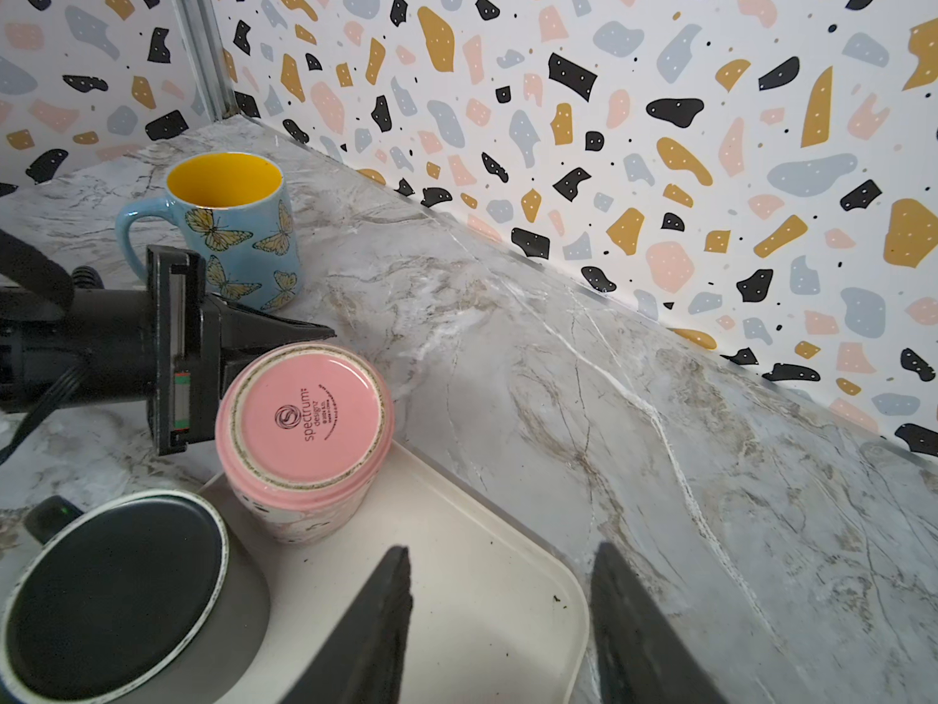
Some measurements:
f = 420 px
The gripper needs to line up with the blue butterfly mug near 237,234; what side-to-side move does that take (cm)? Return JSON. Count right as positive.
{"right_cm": -20.9}

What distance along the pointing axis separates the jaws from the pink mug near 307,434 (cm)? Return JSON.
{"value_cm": 11.2}

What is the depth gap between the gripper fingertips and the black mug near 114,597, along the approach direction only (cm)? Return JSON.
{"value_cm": 5.3}

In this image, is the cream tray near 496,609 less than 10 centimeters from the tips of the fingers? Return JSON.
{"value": false}

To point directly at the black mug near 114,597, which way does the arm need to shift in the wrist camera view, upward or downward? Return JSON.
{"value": "down"}

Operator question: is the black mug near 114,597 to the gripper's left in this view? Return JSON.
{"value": true}

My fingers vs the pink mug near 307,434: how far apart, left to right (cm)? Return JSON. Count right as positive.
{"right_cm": -10.0}

